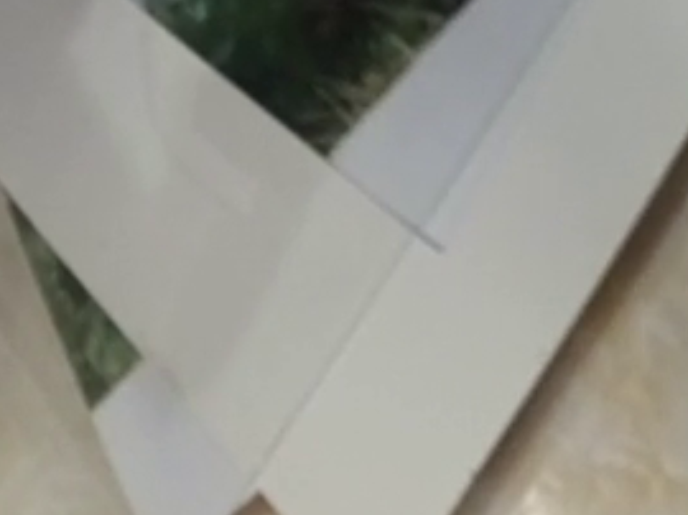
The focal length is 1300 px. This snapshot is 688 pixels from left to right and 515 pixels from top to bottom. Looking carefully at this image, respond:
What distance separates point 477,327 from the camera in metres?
0.192

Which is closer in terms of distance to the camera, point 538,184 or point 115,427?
point 538,184

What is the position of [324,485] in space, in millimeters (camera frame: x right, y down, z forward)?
(-3, 36, 205)

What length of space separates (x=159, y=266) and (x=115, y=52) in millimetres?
49

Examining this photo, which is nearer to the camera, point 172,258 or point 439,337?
point 439,337

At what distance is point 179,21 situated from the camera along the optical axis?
0.246 m

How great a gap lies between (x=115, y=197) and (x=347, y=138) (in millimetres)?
57

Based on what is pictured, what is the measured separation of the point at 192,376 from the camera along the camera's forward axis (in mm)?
228

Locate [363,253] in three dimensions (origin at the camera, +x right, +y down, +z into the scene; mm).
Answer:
(3, -1, 208)

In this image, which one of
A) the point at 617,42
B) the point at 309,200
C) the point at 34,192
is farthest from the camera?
the point at 34,192

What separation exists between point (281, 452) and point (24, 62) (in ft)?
0.381

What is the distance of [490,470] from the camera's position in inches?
7.57

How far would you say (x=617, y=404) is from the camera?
0.180 metres

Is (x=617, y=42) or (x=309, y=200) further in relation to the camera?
(x=309, y=200)

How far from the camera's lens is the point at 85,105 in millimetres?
260

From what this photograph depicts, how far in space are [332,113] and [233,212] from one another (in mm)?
26

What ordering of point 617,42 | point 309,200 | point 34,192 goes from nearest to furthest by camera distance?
point 617,42 → point 309,200 → point 34,192

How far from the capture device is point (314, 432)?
0.208 m

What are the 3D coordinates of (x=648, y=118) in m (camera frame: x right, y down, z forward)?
(0.043, -0.019, 0.181)

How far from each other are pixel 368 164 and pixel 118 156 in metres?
0.062

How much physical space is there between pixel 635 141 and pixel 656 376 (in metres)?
0.033

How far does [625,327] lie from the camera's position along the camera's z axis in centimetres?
18.2

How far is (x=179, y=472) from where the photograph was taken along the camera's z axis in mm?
225
